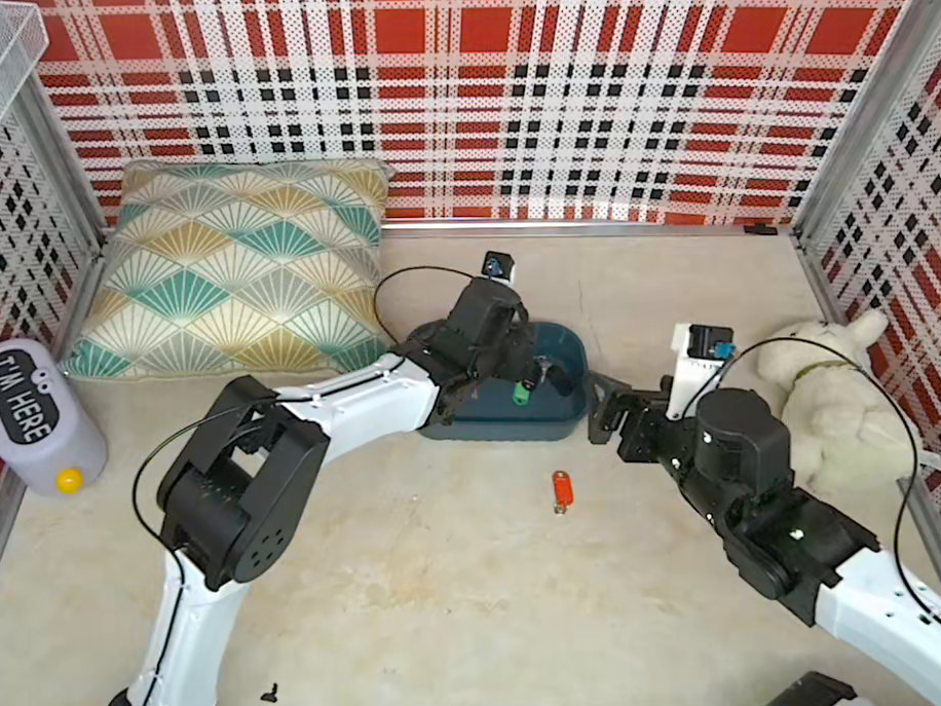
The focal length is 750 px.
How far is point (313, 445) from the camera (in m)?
0.539
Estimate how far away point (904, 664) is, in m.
0.506
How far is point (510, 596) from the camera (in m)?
0.864
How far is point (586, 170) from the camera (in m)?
1.230
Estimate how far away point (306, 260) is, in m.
0.990
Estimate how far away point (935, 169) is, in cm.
97.5
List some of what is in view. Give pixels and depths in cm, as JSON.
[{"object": "lavender I'm here jug", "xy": [46, 436], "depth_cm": 87.6}]
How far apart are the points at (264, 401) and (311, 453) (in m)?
0.061
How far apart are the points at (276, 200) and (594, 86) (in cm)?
48.6
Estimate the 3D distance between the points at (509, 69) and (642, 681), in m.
0.792
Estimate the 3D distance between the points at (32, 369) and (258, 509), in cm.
54.7
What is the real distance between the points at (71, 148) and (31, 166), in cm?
7.5
